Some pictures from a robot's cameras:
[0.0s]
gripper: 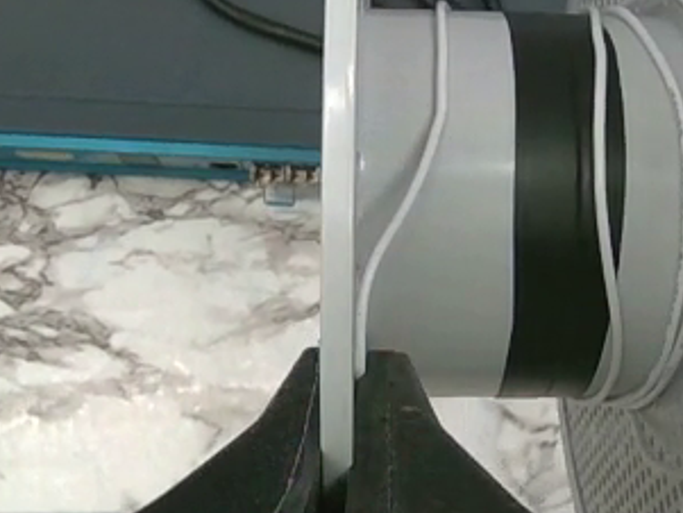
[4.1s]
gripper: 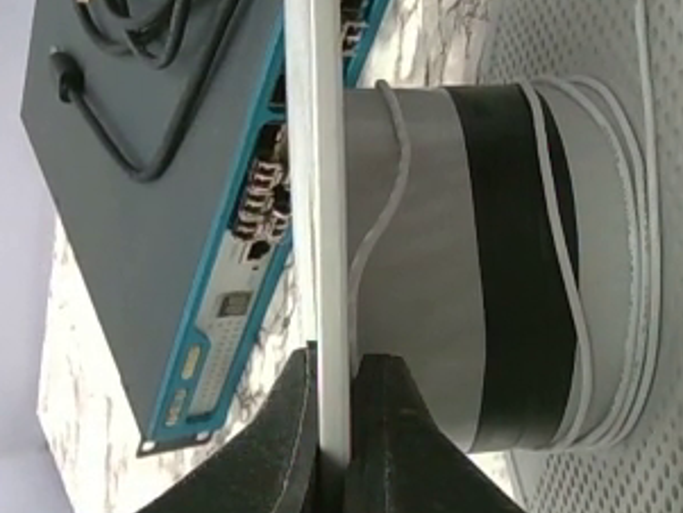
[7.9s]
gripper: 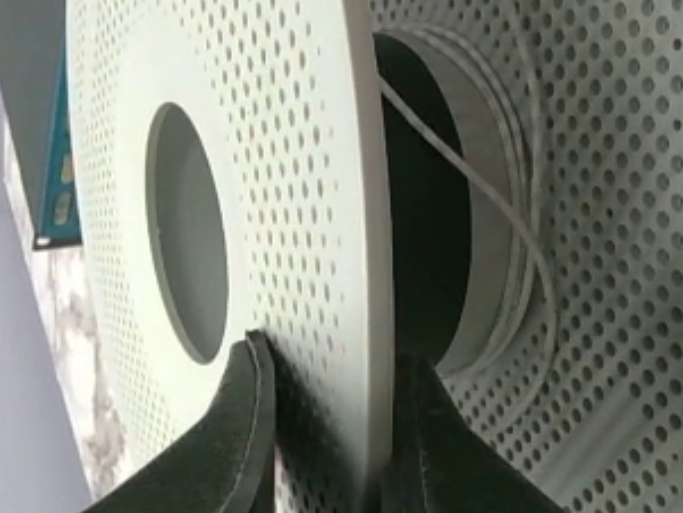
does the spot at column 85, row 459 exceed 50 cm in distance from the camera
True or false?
true
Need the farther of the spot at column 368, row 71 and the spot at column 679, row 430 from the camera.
the spot at column 679, row 430
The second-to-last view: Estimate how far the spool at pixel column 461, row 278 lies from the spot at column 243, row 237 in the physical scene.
23.8 cm
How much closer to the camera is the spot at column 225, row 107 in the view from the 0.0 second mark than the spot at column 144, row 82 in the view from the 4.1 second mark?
7.4 cm
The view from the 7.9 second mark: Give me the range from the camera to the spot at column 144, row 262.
21.7 cm
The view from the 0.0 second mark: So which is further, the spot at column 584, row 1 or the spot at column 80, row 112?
the spot at column 80, row 112
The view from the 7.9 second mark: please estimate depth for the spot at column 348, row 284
11.3 cm
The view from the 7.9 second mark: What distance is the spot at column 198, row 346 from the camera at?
19.8 cm
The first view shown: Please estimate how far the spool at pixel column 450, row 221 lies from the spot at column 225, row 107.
22.8 cm
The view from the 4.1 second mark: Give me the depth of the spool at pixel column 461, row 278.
15.9 cm
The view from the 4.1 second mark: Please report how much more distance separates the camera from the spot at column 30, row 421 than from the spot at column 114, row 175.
39.7 cm
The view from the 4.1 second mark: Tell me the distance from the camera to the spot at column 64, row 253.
74.3 cm
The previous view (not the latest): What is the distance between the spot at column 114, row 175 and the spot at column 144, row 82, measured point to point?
6.8 cm
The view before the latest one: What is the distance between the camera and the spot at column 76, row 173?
54.2 cm
